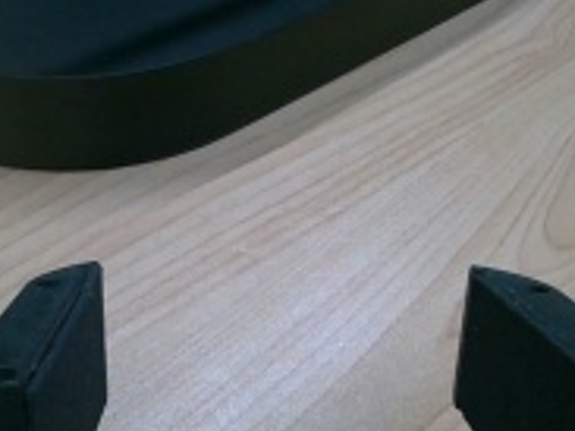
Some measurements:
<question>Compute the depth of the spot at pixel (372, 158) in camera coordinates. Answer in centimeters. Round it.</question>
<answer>21</answer>
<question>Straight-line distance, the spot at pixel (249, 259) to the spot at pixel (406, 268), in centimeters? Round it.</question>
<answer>4</answer>
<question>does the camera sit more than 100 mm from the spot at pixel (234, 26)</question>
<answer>yep</answer>
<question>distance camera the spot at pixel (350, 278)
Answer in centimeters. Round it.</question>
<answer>18</answer>
